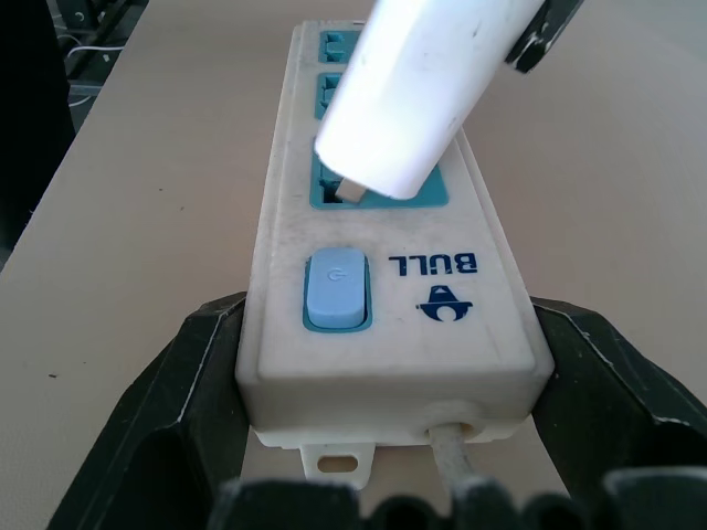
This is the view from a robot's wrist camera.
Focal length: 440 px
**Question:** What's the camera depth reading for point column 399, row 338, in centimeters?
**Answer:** 7.8

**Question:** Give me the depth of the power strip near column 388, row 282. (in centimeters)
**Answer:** 8.6

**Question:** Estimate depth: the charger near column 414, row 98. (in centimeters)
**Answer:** 8.0

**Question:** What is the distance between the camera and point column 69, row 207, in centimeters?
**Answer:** 16.1

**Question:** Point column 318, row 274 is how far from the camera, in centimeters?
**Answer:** 8.3

